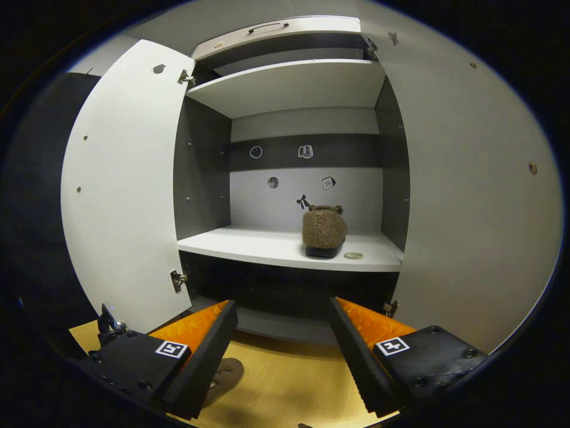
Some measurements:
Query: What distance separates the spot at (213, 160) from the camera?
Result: 53 centimetres
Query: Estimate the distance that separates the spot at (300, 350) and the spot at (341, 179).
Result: 56 centimetres
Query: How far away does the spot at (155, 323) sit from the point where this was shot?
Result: 27 centimetres
